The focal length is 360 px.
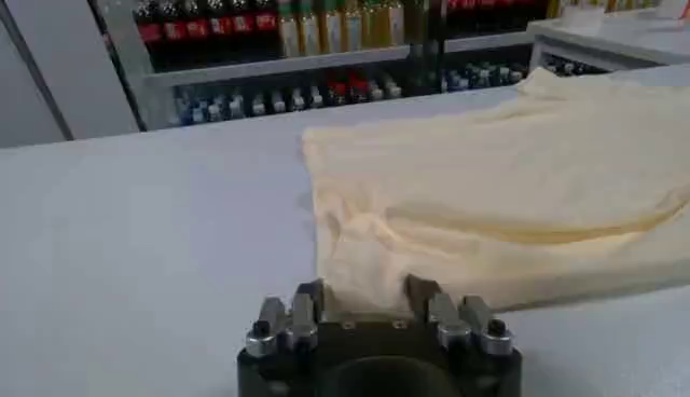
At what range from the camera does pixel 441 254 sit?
26.0cm

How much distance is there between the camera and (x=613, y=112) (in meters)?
0.454

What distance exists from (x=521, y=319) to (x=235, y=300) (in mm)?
180

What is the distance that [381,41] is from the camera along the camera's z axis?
1218mm

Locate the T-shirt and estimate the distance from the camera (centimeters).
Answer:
[507, 205], 30.4 centimeters

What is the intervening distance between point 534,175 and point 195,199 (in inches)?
12.98

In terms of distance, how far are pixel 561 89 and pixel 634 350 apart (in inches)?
18.23

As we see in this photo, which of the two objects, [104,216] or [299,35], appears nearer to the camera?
[104,216]

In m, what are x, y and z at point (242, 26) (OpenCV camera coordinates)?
(-0.328, -0.556, 1.115)

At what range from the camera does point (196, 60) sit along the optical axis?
3.794ft

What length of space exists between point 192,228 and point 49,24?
1846 millimetres

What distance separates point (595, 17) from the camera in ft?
3.188

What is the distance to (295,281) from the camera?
247mm

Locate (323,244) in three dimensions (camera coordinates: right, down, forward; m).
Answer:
(-0.017, 0.032, 0.275)

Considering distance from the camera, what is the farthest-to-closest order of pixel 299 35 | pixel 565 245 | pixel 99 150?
pixel 299 35 → pixel 99 150 → pixel 565 245

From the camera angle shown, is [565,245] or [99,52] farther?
[99,52]

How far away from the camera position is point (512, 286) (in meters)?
0.230

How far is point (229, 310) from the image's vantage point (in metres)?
0.229
